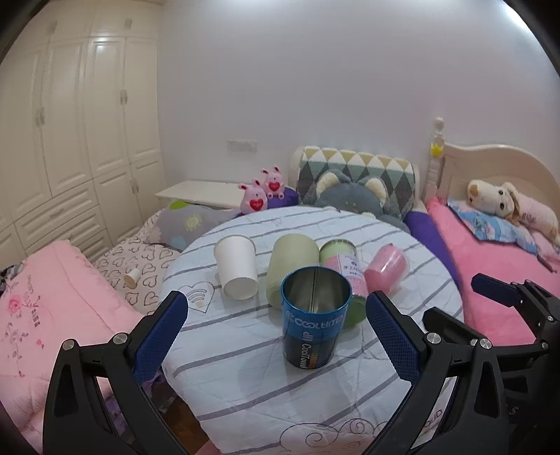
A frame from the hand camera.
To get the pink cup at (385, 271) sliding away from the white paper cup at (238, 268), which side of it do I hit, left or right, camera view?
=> Left
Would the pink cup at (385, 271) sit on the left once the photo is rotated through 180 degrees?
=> Yes
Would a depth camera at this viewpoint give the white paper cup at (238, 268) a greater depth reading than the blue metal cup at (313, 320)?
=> Yes
